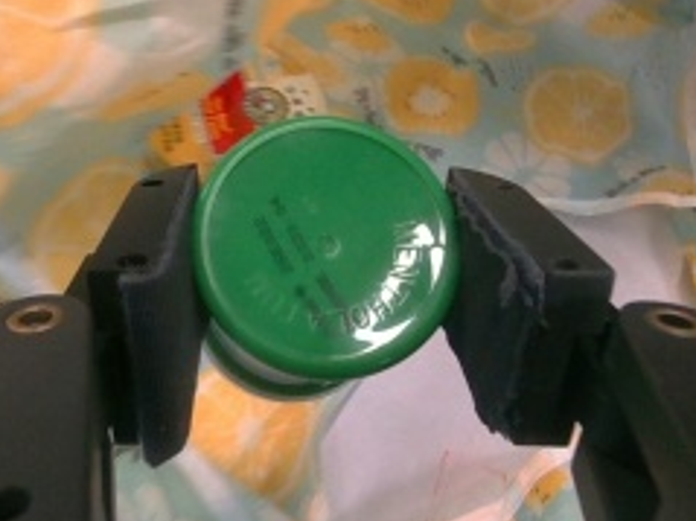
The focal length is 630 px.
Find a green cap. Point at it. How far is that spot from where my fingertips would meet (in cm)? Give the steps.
Where the fingertips would meet: at (307, 252), depth ~ 10.8 cm
Green cap: at (324, 240), depth ~ 8.5 cm
Ahead = object depth - fingertip depth = 8.5 - 10.8 = -2.3 cm
Right of the fingertips ~ 0.1 cm
Down from the fingertips ~ -0.1 cm
Distance = sqrt(ahead**2 + right**2 + down**2) = sqrt((-2.3)**2 + 0.1**2 + (-0.1)**2) = 2.3 cm
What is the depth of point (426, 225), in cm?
8.7
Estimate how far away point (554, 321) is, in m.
0.072
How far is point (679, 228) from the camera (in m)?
0.265
